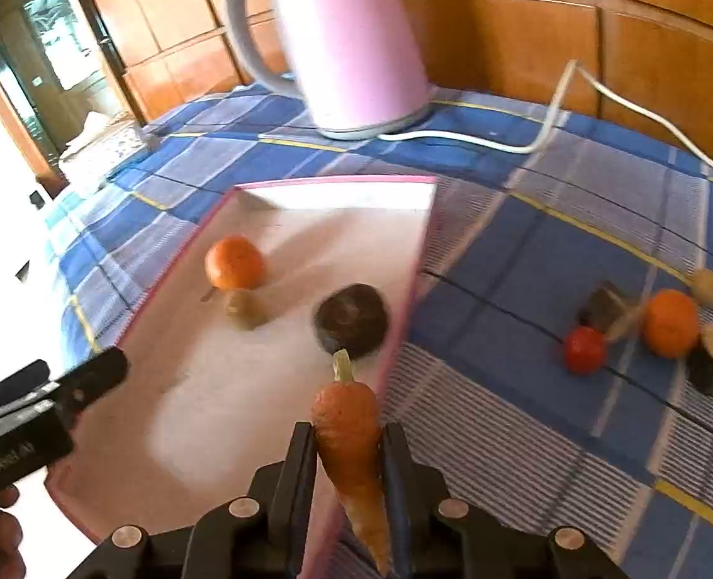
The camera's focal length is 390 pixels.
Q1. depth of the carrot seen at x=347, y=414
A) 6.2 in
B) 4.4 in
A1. B

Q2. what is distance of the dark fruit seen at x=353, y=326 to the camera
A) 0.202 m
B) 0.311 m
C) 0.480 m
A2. A

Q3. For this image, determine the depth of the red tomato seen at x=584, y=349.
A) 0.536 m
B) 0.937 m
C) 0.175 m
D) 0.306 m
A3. C

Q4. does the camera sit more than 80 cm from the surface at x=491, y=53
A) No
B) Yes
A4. A

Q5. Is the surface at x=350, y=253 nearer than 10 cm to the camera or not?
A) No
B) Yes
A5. A

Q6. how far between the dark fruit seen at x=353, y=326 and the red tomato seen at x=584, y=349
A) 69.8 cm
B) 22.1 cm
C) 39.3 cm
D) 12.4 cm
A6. D

